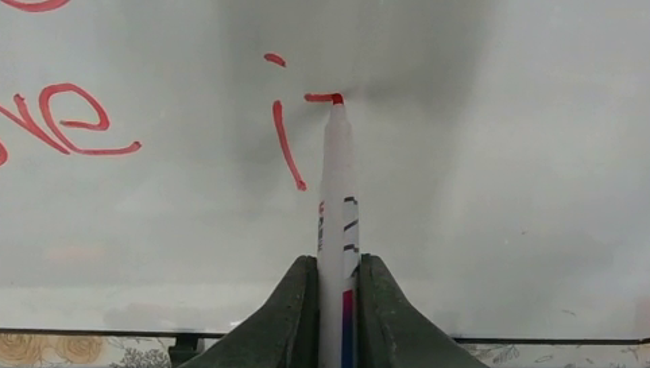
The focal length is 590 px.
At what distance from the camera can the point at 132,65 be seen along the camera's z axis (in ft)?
0.56

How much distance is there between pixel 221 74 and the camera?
17.2cm

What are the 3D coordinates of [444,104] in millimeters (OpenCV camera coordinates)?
(37, -24, 178)

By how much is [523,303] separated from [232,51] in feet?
0.67

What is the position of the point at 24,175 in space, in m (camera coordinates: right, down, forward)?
(-0.110, -0.003, 0.217)

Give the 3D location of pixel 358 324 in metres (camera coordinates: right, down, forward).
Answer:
(0.007, 0.028, 0.117)

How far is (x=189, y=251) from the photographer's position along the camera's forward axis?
0.850ft

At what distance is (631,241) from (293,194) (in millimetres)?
143

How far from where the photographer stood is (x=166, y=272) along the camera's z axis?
278 millimetres

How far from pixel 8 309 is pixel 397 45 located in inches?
10.29

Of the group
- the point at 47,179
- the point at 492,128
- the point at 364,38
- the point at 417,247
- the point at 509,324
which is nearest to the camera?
the point at 364,38

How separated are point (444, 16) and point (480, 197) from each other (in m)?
0.09

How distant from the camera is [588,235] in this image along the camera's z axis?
0.772 feet

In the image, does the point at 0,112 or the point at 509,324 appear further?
the point at 509,324

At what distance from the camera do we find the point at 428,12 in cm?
15.1

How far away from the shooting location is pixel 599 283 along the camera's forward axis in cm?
27.1

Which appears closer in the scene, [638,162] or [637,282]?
[638,162]

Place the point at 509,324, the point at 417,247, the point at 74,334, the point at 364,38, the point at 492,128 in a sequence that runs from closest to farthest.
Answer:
the point at 364,38 → the point at 492,128 → the point at 417,247 → the point at 509,324 → the point at 74,334

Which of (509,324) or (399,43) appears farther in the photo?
(509,324)

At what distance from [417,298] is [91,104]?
0.594 feet

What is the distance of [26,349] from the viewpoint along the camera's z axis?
0.37 meters

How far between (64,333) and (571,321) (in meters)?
0.28

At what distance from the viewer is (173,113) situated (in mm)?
187
